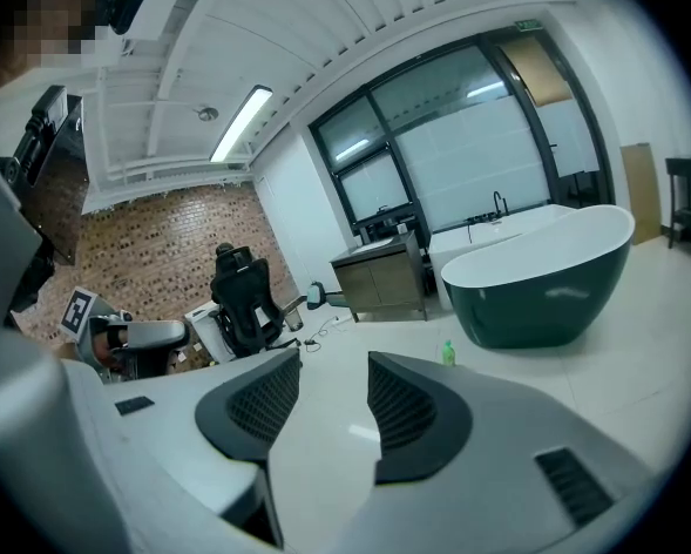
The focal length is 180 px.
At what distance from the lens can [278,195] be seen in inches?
97.22

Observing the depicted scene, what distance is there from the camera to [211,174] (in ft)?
6.400

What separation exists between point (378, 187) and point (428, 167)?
648mm

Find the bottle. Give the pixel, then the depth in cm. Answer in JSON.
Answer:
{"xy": [447, 352], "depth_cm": 89.9}

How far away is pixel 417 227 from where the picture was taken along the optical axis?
2077 mm

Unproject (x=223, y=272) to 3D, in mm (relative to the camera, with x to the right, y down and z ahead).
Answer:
(-874, -21, 1110)

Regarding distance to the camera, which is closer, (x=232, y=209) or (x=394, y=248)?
(x=394, y=248)

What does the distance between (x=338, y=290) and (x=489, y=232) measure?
80.99 inches

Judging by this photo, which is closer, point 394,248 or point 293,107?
point 394,248

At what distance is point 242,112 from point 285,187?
127.0 centimetres

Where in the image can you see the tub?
(537, 278)

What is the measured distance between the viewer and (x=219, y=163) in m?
2.101

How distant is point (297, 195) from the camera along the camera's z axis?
2304 millimetres

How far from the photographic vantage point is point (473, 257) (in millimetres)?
1143

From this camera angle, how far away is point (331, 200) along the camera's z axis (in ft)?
7.047

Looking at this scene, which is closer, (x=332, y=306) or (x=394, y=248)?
(x=394, y=248)

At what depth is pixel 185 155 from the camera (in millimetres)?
1368

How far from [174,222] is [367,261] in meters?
2.408

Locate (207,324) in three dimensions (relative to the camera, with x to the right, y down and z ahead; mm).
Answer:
(-1434, 519, 1525)
